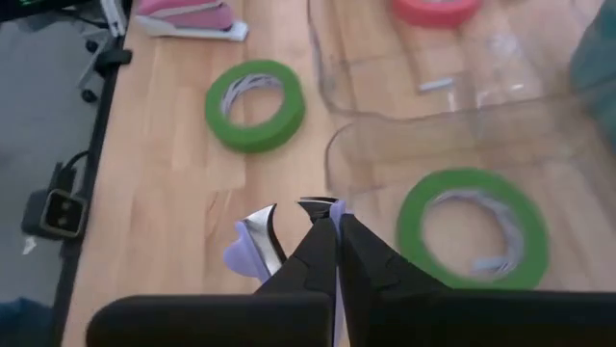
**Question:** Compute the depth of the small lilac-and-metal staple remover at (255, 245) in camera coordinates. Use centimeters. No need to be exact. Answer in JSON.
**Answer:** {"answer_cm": 13}

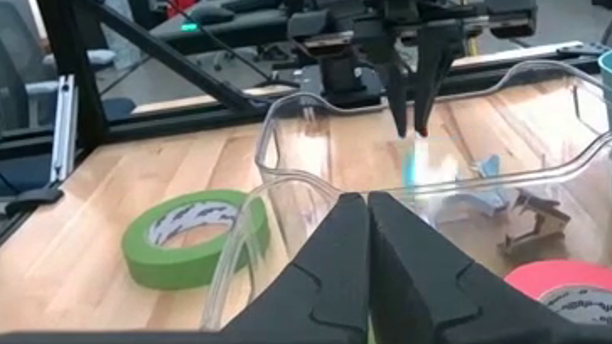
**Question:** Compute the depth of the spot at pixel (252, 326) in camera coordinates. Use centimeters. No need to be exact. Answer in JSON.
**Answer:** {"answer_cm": 6}

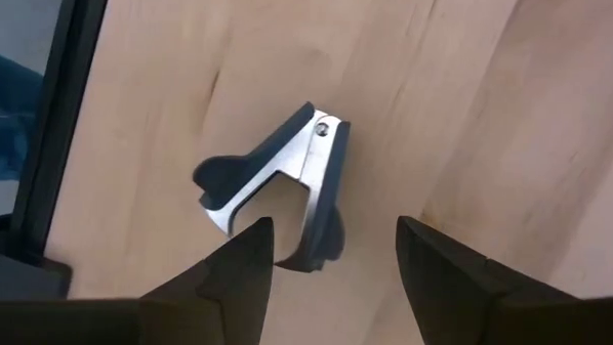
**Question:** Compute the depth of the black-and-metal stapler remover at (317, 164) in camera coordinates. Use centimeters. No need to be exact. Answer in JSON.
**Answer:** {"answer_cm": 11}

